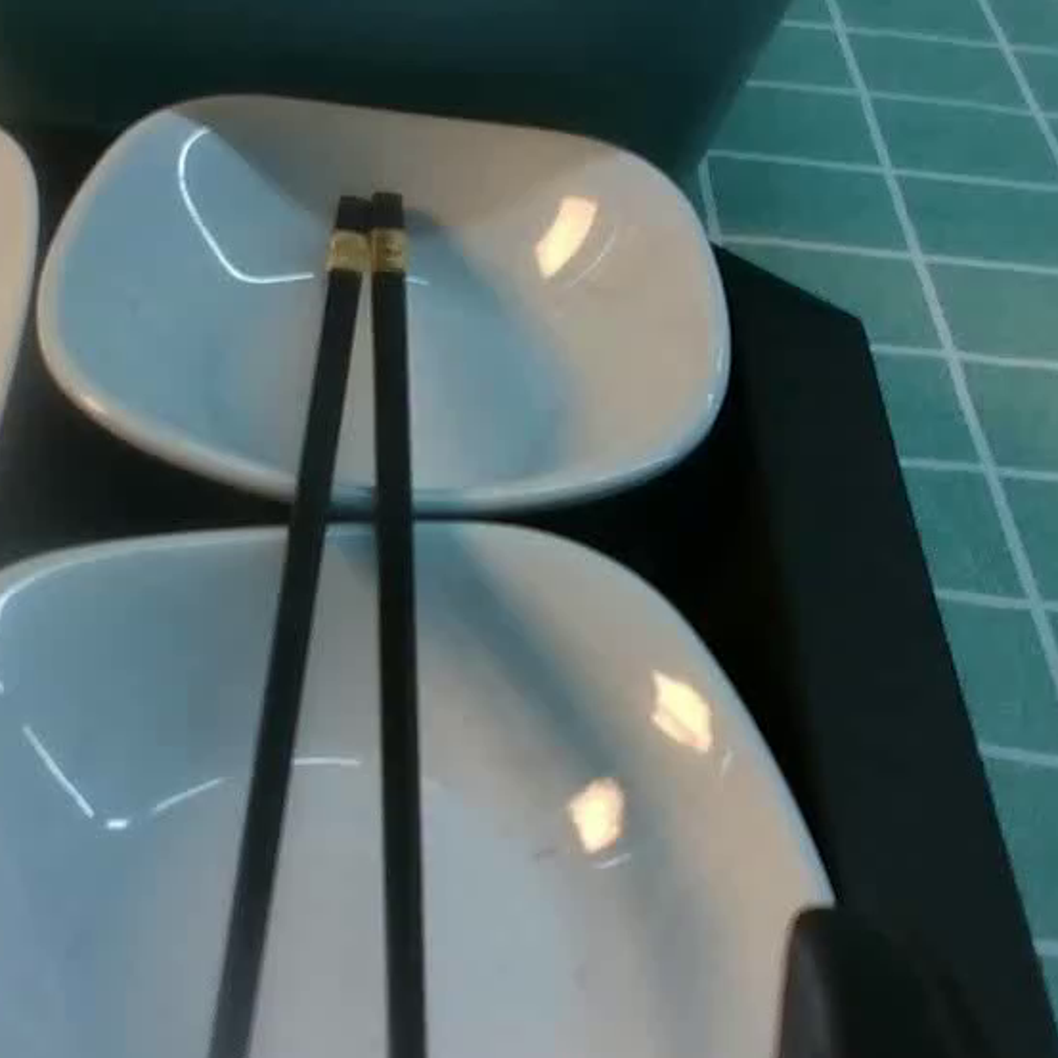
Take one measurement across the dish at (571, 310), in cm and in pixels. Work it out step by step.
True size ~ 12.3 cm
Opposite edges: (44, 270), (728, 350)
Size in pixels = sqrt((728 - 44)**2 + (350 - 270)**2) = 689 px
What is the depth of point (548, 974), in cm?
25.3
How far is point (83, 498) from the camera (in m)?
0.31
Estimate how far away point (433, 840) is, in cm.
26.9
